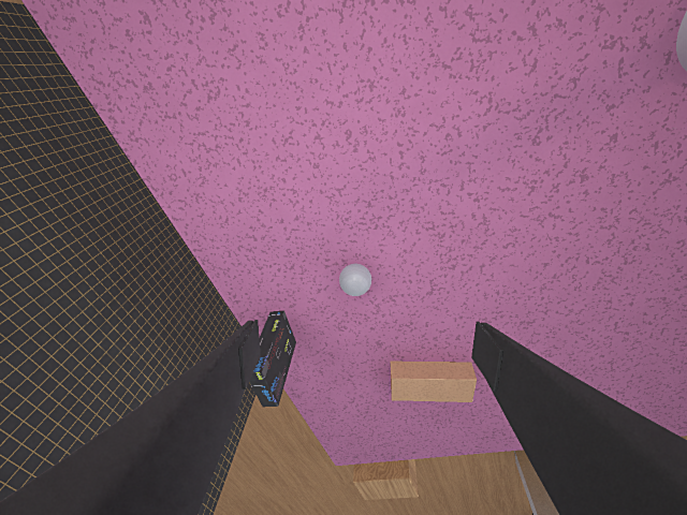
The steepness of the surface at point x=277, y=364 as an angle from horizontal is 90 deg.
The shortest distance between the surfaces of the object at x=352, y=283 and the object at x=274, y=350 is 11.3 centimeters.
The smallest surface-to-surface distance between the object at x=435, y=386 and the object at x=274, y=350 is 15.7 centimeters.
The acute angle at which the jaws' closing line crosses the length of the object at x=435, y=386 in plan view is 5 deg.
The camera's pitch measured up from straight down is 32 deg.
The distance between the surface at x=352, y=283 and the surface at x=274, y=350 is 14.5 centimeters.
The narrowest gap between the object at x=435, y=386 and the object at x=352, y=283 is 16.5 centimeters.
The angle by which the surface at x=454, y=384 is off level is 2 deg.
